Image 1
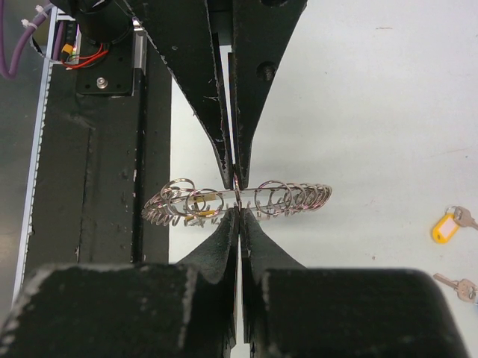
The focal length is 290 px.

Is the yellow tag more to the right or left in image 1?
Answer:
Right.
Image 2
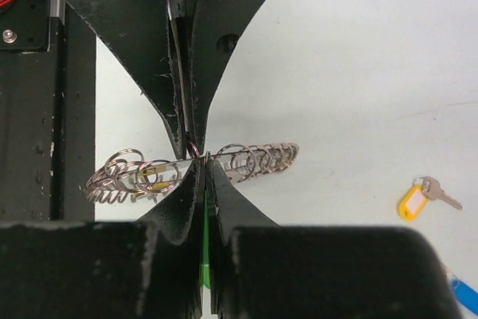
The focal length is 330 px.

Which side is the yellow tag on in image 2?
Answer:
Right.
